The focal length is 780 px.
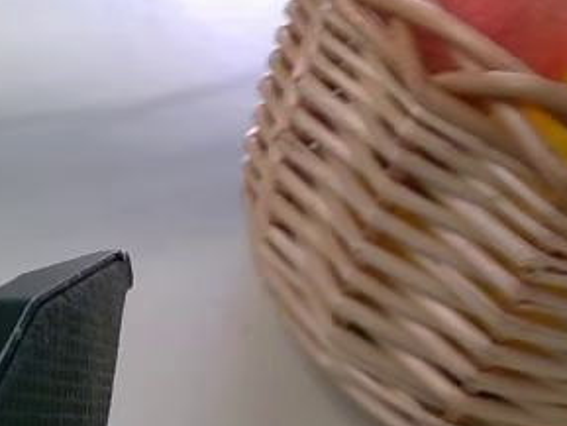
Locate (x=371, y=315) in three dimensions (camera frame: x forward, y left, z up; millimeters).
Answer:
(183, -21, -24)

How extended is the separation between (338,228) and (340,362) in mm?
39

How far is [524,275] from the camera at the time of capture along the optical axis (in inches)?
5.98

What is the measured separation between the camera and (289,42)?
0.691ft

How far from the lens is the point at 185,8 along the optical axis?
0.37 m

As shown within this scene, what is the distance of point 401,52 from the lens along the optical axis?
156mm

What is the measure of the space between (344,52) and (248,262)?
0.10m

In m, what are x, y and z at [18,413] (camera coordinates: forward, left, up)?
(0.068, 0.023, -0.018)

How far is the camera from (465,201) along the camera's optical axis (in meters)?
0.15

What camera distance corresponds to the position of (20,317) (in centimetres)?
7.4

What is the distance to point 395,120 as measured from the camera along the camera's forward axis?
0.513 ft

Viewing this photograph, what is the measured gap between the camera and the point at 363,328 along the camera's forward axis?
0.19 metres

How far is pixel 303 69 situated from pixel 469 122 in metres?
0.06

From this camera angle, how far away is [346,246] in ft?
0.59

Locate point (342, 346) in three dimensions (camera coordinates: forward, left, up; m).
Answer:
(0.194, -0.015, -0.034)
